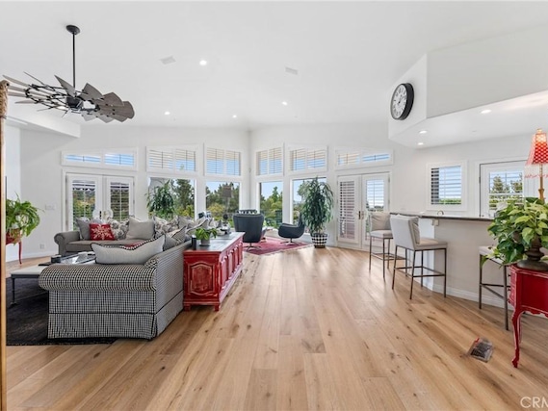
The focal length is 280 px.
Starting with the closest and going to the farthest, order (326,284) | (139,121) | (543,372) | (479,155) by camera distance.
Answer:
(543,372)
(326,284)
(479,155)
(139,121)

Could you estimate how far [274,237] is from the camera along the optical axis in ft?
30.3

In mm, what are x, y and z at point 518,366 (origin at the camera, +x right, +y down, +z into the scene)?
(1859, 1222, 2048)

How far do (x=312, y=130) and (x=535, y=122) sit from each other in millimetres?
5000

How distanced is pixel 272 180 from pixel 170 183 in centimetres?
308

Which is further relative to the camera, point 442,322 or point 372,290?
point 372,290

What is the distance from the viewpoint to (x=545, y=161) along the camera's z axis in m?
2.70

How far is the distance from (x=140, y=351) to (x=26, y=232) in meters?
3.62

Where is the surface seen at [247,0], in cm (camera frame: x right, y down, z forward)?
(-26, -212, 290)

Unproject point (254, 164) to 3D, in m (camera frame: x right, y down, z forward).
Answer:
(-0.64, -1.41, 9.53)

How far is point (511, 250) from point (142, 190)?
26.6 feet

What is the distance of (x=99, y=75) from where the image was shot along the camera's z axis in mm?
4718

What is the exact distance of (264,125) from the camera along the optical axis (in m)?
8.79

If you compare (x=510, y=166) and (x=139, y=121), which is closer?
(x=510, y=166)

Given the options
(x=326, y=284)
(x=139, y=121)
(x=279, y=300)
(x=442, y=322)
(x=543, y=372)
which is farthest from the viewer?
(x=139, y=121)

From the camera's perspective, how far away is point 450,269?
12.0ft

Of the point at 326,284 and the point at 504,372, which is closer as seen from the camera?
the point at 504,372

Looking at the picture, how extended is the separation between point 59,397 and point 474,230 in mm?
4345

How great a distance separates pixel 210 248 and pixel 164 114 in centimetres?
494

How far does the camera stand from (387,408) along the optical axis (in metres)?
1.68

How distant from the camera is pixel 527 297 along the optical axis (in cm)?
193

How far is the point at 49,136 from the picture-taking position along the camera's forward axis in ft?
22.3

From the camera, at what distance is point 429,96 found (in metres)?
3.72
